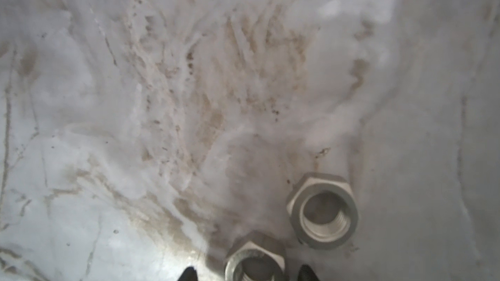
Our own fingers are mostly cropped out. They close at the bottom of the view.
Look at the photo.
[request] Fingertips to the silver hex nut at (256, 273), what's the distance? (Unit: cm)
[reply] 0.7 centimeters
